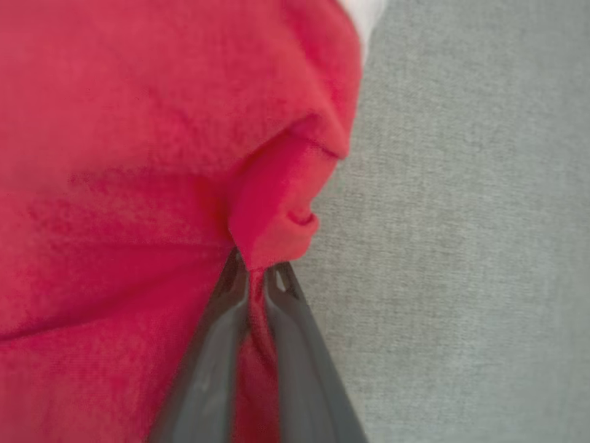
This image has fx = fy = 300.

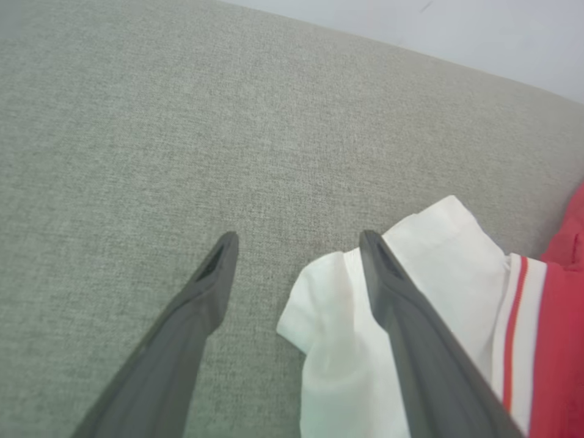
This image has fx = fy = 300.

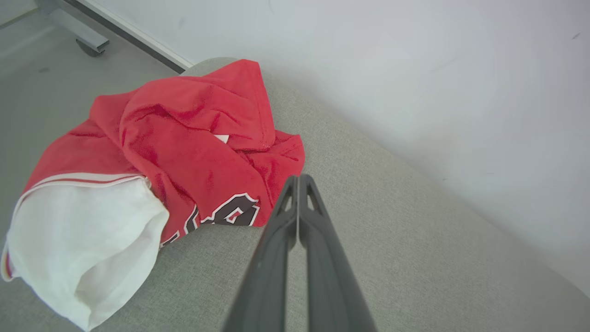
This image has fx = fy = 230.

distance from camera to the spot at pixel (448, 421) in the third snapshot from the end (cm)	12.3
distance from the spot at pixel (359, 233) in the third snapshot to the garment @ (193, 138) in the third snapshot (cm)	24.9
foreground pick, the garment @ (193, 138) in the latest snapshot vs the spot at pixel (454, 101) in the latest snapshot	garment @ (193, 138) in the latest snapshot
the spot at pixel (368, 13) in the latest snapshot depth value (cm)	33.2
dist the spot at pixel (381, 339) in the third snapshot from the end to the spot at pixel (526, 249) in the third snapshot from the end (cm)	7.2
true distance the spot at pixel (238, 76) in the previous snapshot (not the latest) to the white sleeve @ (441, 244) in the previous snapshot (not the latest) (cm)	15.9
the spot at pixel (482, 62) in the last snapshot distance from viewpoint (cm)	33.2
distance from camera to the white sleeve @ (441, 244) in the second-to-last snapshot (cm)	14.2
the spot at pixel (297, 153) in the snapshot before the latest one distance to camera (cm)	16.8
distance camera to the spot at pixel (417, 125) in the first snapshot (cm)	12.2
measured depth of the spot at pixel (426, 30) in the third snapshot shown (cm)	32.5
